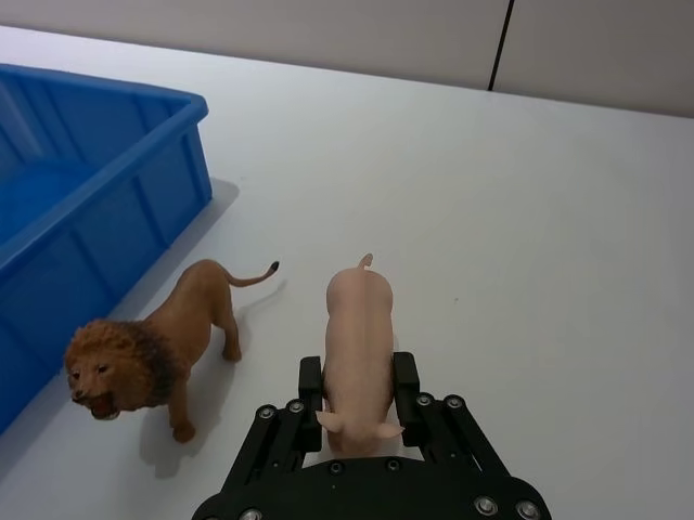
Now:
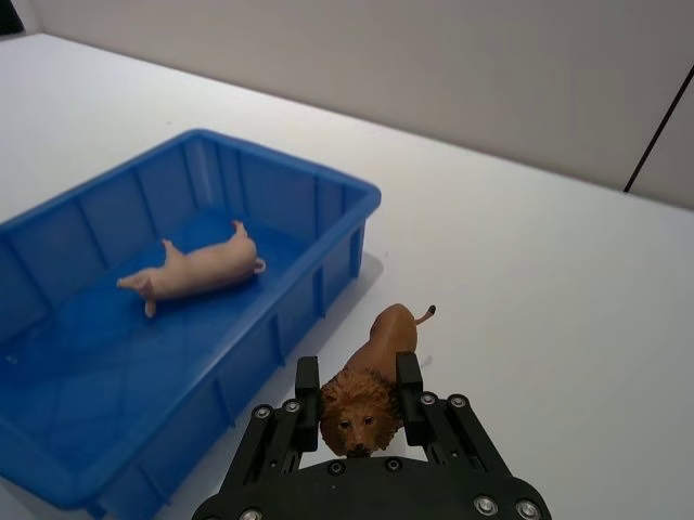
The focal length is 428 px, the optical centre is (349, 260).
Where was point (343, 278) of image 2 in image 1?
[189, 205]
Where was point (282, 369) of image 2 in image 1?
[122, 306]
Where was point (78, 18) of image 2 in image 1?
out of view
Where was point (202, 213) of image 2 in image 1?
[29, 168]
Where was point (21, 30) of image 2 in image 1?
out of view
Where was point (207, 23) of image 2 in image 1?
out of view
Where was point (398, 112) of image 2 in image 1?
[258, 41]
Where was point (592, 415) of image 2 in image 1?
[452, 289]
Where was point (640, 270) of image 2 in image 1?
[500, 154]
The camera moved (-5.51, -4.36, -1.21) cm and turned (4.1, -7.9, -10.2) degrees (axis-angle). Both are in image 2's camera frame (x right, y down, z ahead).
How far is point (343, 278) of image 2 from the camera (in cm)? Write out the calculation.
Same point in image 1: (189, 205)
Lens distortion: small
Without the rotation = (189, 205) rotated by (-4.1, 7.9, 10.2) degrees = (263, 216)
Disparity in x = 263 − 343 = -80 px
Pixels from centre = 263 − 349 = -86 px
Depth = (focal length × move right − pixels from centre × move ahead) ÷ disparity = (428 × (-5.51) − (-86) × (-1.21)) ÷ (-80) = (-2358.28 − 104.06) ÷ (-80) = -2462.34 ÷ (-80) = 30.8 cm
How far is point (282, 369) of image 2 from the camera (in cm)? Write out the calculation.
Same point in image 1: (122, 306)
Lens distortion: small
Without the rotation = (122, 306) rotated by (-4.1, 7.9, 10.2) degrees = (185, 300)
Disparity in x = 185 − 282 = -97 px
Pixels from centre = 185 − 349 = -164 px
Depth = (focal length × move right − pixels from centre × move ahead) ÷ disparity = (428 × (-5.51) − (-164) × (-1.21)) ÷ (-97) = (-2358.28 − 198.44) ÷ (-97) = -2556.72 ÷ (-97) = 26.4 cm
